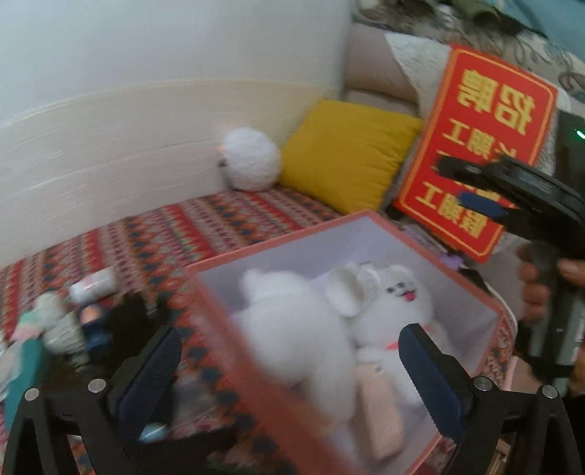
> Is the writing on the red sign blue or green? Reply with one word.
Yellow
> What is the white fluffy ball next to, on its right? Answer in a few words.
The yellow cushion
> From the camera, how far is the white fluffy ball at 252,164? In m, please. Number only.
0.678
> Please tell me the depth of the yellow cushion at 347,154 as seen from the camera. In m, please. Number only.
0.690
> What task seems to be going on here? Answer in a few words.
Putting soft toys into a box
